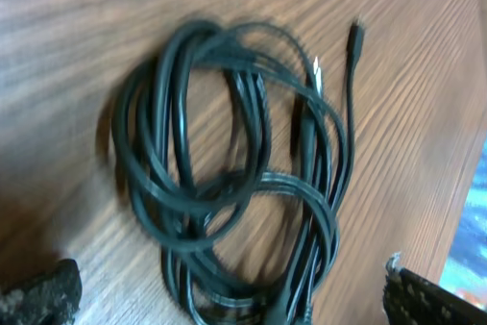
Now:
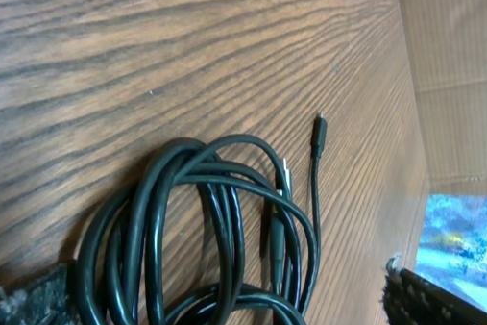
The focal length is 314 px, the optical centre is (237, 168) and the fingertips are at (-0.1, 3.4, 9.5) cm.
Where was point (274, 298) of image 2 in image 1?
[301, 187]
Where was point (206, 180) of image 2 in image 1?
[230, 66]
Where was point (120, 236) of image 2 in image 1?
[147, 95]
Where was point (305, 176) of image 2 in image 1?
[339, 86]
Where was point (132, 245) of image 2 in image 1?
[157, 103]
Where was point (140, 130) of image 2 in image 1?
[165, 17]
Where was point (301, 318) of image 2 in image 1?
[329, 211]
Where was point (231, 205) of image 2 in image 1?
[257, 94]
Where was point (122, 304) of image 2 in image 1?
[152, 152]
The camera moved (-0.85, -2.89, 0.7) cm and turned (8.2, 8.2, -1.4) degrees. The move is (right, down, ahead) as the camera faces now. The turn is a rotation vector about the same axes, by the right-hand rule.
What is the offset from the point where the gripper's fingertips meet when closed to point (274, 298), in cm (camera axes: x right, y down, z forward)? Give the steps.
In image 1: (301, 187)
Lens distortion: small
Corrected for the turn = (301, 187) rotated by (-8.2, -8.2, 1.4) degrees = (255, 233)
Parallax in y = 233 - 298 = -65 px
Pixels from centre = 233 - 168 = 65 px
Depth = (focal length * move down - pixels from centre * move ahead) / parallax = (314 * (-2.89) - 65 * 0.7) / (-65) = (-907.46 - 45.5) / (-65) = -952.96 / (-65) = 14.7 cm
Right of the camera = (x - centre x) * depth / focal length = (274 - 237) * 14.7 / 314 = 1.7 cm
Down from the camera = (y - centre y) * depth / focal length = (298 - 168) * 14.7 / 314 = 6.1 cm
Offset = (right, down, depth) - fingertips = (1.7, 6.1, 14.7) - (-0.1, 3.4, 9.5) = (1.8, 2.7, 5.2) cm
Is that point where the fingertips would close? no
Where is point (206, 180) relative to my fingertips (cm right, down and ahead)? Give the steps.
In image 1: (230, 66)
Lens distortion: small
Corrected for the turn = (230, 66) rotated by (-8.2, -8.2, 1.4) degrees = (187, 112)
Parallax in y = 112 - 180 = -68 px
Pixels from centre = 112 - 168 = -56 px
Depth = (focal length * move down - pixels from centre * move ahead) / parallax = (314 * (-2.89) - (-56) * 0.7) / (-68) = (-907.46 - (-39.2)) / (-68) = -868.26 / (-68) = 12.8 cm
Right of the camera = (x - centre x) * depth / focal length = (206 - 237) * 12.8 / 314 = -1.3 cm
Down from the camera = (y - centre y) * depth / focal length = (180 - 168) * 12.8 / 314 = 0.5 cm
Offset = (right, down, depth) - fingertips = (-1.3, 0.5, 12.8) - (-0.1, 3.4, 9.5) = (-1.2, -2.9, 3.3) cm
Is that point where the fingertips would close? no
